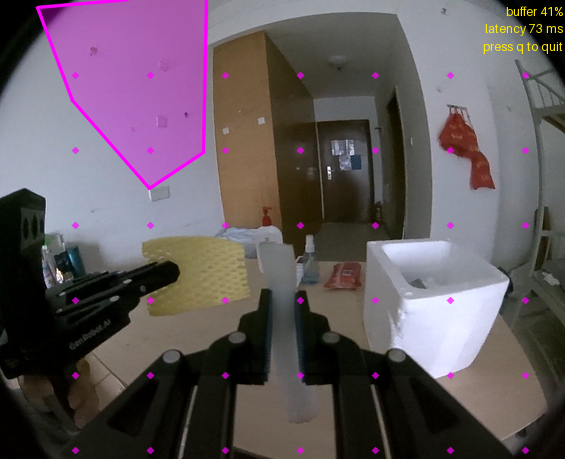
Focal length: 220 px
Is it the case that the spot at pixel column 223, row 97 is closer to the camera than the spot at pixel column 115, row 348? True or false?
false

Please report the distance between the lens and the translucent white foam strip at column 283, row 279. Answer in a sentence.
I'd estimate 0.129 meters.

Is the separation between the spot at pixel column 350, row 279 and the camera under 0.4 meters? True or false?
false

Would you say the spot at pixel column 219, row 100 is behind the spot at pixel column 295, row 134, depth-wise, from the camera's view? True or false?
false

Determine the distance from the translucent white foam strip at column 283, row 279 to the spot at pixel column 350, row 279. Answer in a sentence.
It comes to 0.393 meters.

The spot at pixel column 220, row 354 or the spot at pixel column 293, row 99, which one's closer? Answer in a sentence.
The closer one is the spot at pixel column 220, row 354.

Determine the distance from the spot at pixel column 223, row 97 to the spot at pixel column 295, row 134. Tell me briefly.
About 0.935 meters.

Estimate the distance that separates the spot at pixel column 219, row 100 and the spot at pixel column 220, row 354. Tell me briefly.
Just about 2.147 meters.

